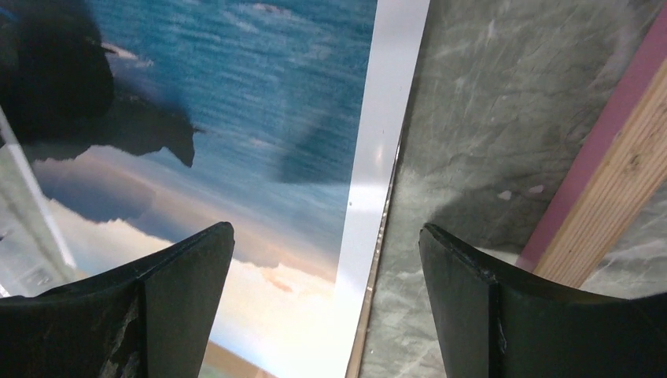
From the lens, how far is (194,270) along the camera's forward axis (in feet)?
0.362

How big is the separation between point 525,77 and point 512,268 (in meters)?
0.060

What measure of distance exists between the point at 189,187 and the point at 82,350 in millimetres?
150

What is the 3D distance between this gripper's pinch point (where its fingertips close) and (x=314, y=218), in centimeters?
2.3

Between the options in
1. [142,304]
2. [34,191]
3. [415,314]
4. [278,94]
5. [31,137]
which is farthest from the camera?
[34,191]

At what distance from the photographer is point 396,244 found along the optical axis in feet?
0.533

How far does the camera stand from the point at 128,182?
0.230 m

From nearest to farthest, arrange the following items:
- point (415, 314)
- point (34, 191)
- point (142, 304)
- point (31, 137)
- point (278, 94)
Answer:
point (142, 304)
point (278, 94)
point (415, 314)
point (31, 137)
point (34, 191)

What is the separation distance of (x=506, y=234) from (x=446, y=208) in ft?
0.084

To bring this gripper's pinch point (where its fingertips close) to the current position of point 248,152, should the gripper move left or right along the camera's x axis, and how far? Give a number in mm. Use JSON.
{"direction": "left", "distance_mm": 39}

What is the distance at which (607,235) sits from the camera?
102 millimetres

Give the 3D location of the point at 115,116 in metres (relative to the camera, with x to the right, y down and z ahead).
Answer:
(-0.132, -0.042, 0.199)

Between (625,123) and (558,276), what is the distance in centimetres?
5.4

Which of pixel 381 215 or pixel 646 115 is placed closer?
pixel 646 115

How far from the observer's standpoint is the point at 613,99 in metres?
0.099

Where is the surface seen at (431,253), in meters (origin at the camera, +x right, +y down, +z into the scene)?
(0.035, 0.025, 0.130)

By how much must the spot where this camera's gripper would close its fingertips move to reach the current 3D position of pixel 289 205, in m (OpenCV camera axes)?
(-0.020, -0.010, 0.025)

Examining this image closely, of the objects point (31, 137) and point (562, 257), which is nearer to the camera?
point (562, 257)

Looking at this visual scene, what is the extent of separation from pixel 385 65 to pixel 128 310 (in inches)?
4.09

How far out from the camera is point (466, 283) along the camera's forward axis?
9.4cm

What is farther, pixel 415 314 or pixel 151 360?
pixel 415 314

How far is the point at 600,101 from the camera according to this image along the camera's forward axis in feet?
0.338

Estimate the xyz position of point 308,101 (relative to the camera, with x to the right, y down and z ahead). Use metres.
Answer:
(-0.013, -0.035, 0.139)

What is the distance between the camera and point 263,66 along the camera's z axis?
13.9cm

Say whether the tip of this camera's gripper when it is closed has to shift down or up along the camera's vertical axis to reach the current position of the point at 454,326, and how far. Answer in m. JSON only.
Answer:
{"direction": "down", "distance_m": 0.024}

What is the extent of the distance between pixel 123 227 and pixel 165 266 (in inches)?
8.22

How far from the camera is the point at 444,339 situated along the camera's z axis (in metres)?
0.117
